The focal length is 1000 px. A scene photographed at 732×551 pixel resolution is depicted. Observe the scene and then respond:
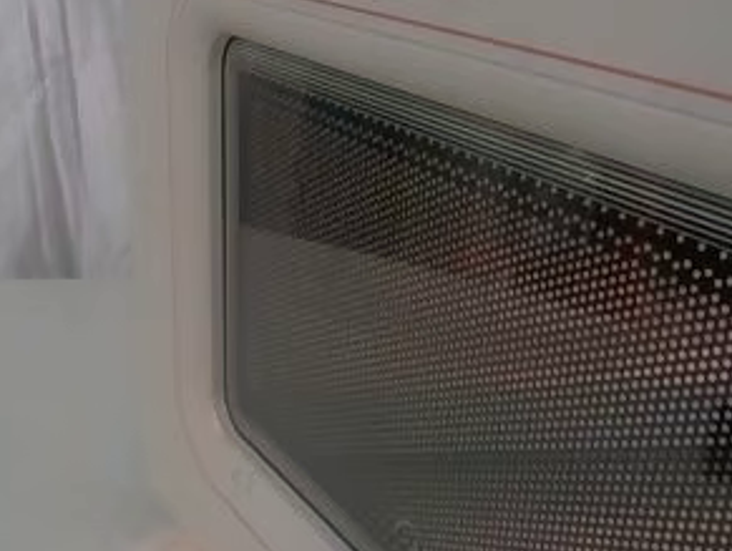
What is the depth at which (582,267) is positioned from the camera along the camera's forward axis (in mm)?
189

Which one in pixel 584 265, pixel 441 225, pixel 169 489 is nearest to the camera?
pixel 584 265

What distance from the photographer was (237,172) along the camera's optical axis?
11.44 inches

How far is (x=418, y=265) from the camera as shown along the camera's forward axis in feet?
0.753

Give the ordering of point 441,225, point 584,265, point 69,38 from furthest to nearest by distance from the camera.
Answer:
point 69,38, point 441,225, point 584,265

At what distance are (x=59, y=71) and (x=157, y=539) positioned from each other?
375 mm

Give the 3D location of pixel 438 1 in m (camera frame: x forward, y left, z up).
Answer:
(0.198, -0.014, 0.054)

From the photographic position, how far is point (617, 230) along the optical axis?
7.21 inches

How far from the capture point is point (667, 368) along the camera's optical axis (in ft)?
0.595

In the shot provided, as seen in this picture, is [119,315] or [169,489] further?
[119,315]

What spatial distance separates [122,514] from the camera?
40.4cm

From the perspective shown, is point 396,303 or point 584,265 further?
point 396,303

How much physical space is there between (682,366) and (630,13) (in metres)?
0.062

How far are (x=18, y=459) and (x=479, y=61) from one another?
0.329 m

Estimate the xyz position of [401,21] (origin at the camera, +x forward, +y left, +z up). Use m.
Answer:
(0.208, -0.007, 0.053)

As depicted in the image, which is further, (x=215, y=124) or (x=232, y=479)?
(x=232, y=479)

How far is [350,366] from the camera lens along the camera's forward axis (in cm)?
26.1

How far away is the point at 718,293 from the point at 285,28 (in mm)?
126

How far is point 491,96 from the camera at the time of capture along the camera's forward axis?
192 mm

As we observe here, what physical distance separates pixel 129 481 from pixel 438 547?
0.721ft

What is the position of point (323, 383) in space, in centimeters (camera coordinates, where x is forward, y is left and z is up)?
(27.5, 1.2, -3.0)

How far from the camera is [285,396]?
293 mm

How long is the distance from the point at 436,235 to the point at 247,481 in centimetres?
13.2
